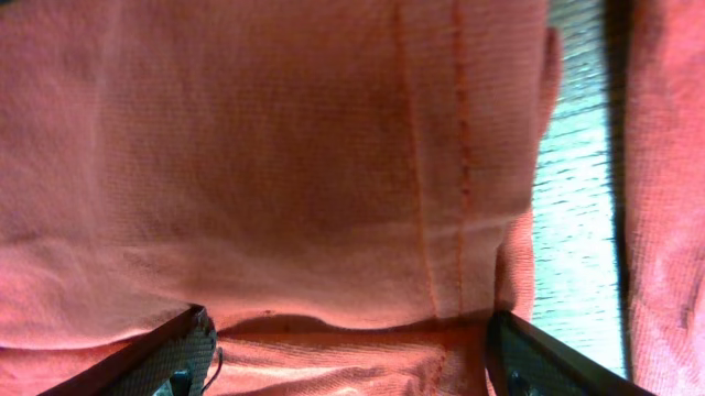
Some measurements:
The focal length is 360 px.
How far is point (x=518, y=95) to point (x=304, y=57) (cm)? A rough figure will do.
4 centimeters

How long would a straight line from point (x=652, y=131) to point (x=446, y=65) be (cm)? A rough figure will do.
4 centimeters

What distance separates point (x=652, y=131) from the camera (cm)? A rough figure will do.
6 centimeters

